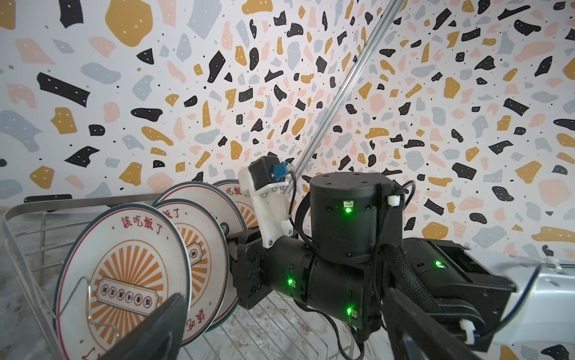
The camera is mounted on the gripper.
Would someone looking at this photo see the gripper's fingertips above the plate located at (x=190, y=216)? no
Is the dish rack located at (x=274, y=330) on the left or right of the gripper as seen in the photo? left
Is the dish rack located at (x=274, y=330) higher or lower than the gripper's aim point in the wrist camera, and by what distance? 32.3cm down
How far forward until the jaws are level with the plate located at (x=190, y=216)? 18.5cm
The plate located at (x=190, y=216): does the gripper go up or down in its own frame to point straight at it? down
